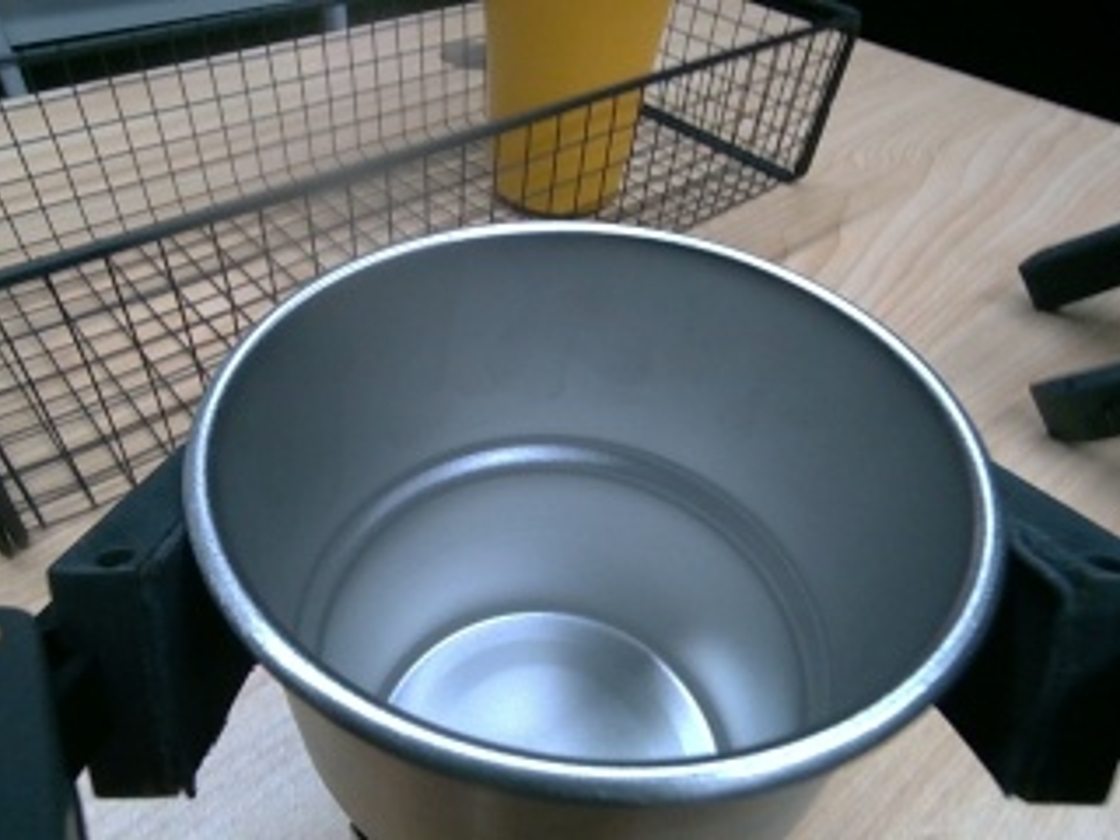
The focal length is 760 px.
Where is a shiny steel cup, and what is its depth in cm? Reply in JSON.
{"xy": [593, 505], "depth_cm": 12.2}
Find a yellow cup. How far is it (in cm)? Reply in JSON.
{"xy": [565, 43], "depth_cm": 28.1}
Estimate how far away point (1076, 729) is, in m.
0.065
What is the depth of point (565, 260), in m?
0.092
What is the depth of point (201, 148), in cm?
37.3
